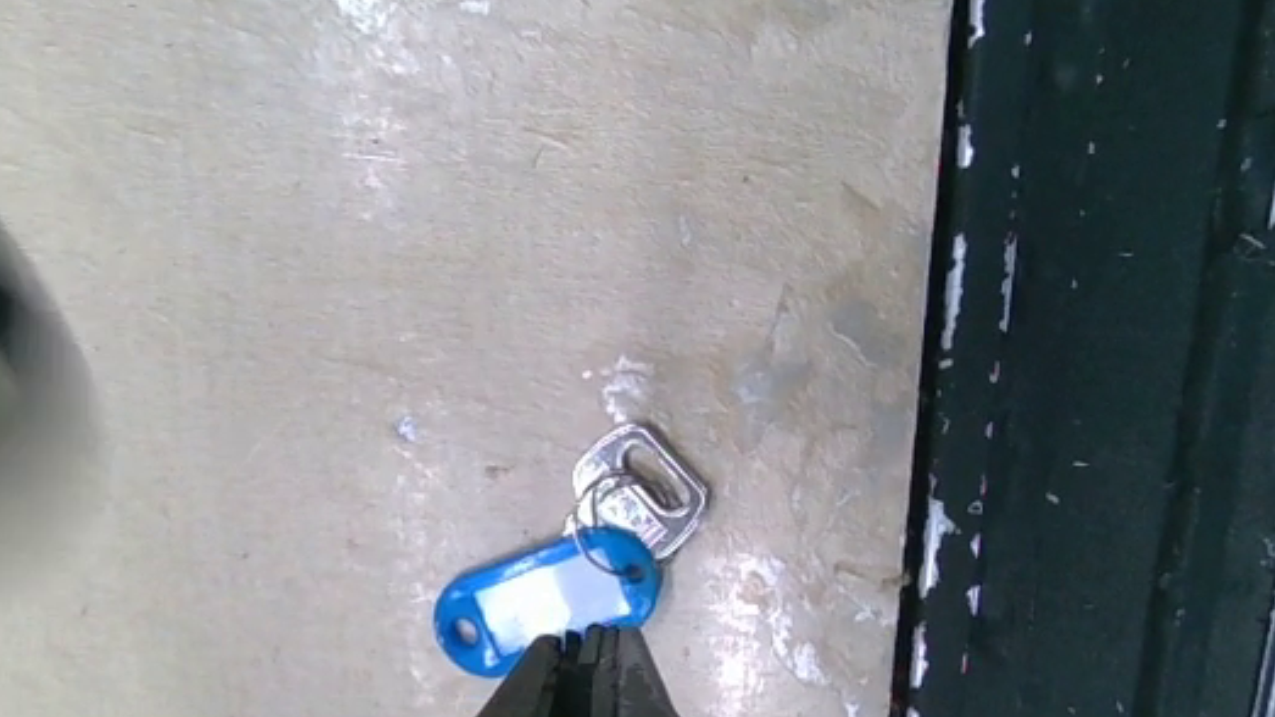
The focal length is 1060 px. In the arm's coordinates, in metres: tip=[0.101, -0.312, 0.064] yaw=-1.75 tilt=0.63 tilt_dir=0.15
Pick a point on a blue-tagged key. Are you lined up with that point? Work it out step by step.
Blue-tagged key: at (576, 584)
Spot straight below the gripper: (672, 524)
Gap right in the picture ≈ -0.019 m
Gap up in the picture ≈ -0.014 m
Picture right, in the arm's axes = (cos(yaw), sin(yaw)) = (cos(-1.75), sin(-1.75)) = (-0.178, -0.984)
Picture up, in the arm's axes = (-sin(yaw), cos(yaw)) = (0.984, -0.178)
Move = gap right * picture right + gap up * picture up = -0.019 * (-0.178, -0.984) + (-0.014) * (0.984, -0.178) = (-0.010, 0.021) m
Target = tip + move = (0.101, -0.312) + (-0.010, 0.021) = (0.091, -0.291) m
Length of the move = sqrt((-0.010)^2 + 0.021^2) = 0.023 m
Lined up (within 0.02 m)? 0.023 >= 0.02, so no
